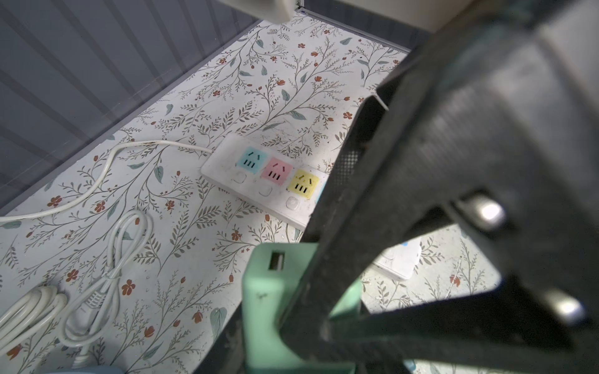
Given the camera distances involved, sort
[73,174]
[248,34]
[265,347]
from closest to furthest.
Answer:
1. [265,347]
2. [73,174]
3. [248,34]

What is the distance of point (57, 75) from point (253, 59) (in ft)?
1.04

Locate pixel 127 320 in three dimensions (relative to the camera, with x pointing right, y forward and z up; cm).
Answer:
(-20.6, 25.0, -14.9)

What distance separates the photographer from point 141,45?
1.264ft

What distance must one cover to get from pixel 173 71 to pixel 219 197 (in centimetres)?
32.1

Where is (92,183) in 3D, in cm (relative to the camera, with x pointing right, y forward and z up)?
(-33.1, 33.4, 0.6)

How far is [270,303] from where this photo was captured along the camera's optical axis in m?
0.07

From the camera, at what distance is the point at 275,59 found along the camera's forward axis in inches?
17.71

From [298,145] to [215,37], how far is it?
0.35 metres

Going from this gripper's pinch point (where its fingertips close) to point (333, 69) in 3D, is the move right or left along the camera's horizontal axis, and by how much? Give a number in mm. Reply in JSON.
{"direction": "right", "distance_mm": 70}

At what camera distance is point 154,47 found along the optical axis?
402 millimetres

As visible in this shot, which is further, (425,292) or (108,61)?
(108,61)

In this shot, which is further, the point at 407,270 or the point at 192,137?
the point at 192,137

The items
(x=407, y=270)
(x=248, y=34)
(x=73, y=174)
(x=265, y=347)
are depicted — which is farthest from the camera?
(x=248, y=34)

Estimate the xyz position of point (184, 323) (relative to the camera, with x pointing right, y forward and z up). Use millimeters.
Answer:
(-135, 246, -150)

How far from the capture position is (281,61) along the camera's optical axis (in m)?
0.45

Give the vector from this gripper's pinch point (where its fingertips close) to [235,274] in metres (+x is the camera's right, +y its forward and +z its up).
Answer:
(-0.081, 0.173, -0.053)

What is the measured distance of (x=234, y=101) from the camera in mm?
400

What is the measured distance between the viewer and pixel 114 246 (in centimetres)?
28.9

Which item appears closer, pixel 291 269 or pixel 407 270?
pixel 291 269

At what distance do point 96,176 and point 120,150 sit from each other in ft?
0.17

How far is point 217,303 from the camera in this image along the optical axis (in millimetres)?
254

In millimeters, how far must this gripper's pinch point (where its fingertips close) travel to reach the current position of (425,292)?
226

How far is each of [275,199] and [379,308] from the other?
0.17m

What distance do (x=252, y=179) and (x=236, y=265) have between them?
10.7 centimetres

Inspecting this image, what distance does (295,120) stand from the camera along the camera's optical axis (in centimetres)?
37.5

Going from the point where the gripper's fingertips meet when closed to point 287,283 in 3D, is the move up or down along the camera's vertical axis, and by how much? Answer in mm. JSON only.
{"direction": "up", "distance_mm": 22}
